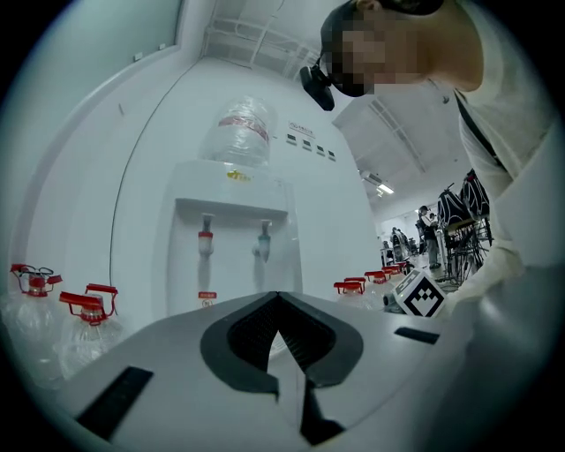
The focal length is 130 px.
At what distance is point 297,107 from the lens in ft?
3.798

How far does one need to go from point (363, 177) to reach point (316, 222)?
13.520 feet

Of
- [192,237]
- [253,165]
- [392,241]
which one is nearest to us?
[192,237]

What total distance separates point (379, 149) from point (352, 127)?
4.531ft

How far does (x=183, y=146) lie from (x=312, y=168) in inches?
31.77

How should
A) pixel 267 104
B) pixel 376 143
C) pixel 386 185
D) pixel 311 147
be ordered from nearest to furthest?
pixel 267 104 < pixel 311 147 < pixel 376 143 < pixel 386 185

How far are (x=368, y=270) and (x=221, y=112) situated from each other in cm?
127.6

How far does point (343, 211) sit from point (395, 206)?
6793mm

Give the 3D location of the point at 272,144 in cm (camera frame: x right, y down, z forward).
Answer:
(-6.7, -54.1, 79.9)

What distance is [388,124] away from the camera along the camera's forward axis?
2.369 meters

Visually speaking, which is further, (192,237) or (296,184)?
(296,184)

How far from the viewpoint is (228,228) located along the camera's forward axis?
0.919 feet

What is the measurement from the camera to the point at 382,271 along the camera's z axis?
2.199 ft

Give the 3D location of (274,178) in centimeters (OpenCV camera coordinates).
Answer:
(-2.2, -12.3, 33.6)

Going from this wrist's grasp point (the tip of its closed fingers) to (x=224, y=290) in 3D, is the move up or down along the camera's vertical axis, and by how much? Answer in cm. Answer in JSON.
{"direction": "down", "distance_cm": 7.8}

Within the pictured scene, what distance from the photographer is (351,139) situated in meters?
3.020

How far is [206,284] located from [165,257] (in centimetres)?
9.2

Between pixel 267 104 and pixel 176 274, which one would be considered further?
pixel 267 104

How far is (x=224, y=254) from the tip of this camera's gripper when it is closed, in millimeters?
200

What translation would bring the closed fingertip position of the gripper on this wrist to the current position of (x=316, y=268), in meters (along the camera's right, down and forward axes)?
(0.168, 0.170, 0.551)

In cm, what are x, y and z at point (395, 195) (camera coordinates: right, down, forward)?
(540.8, -145.0, 514.1)

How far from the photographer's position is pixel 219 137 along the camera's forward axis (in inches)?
14.37

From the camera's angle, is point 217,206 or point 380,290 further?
point 380,290

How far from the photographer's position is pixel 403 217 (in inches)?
208.21

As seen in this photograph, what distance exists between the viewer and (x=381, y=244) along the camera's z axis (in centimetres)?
592.7

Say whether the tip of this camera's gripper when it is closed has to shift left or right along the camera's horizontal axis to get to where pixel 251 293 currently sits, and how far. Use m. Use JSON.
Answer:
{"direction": "left", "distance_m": 0.075}

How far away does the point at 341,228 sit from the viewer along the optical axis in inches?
33.04
